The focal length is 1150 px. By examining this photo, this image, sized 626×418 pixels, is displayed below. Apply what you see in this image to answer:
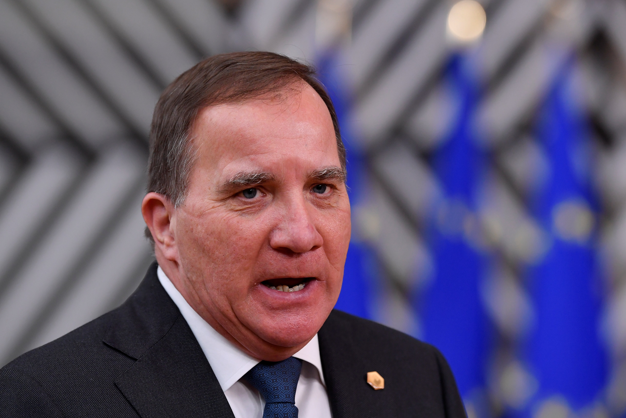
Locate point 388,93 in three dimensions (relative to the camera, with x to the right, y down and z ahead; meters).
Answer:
(0.57, -0.88, 8.66)

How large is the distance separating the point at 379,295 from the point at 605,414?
183 cm

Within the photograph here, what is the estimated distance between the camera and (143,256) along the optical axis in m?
7.68

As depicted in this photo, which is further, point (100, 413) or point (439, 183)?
point (439, 183)

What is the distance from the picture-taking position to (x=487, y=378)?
7591 mm

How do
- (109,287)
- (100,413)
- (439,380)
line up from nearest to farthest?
1. (100,413)
2. (439,380)
3. (109,287)

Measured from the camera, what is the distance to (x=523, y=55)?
29.8 feet

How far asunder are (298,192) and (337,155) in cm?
37

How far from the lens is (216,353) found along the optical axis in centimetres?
289

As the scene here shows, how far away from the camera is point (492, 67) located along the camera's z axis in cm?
894

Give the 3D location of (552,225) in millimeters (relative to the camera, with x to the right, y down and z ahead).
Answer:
(1634, 114, 7809)

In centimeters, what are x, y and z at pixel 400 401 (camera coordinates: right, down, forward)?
(25, 56, 334)

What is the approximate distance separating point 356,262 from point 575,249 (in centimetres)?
149

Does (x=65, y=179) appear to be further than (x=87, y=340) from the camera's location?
Yes

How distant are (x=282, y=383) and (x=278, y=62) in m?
0.83

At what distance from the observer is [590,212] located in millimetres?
7832

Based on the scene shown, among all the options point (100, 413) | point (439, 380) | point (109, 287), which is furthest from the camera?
point (109, 287)

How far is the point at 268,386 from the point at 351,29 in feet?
20.0

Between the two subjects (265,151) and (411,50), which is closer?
(265,151)

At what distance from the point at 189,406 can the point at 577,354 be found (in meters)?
5.22

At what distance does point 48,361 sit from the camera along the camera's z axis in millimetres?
2735

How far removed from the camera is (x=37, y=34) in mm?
7397

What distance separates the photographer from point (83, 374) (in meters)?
2.69
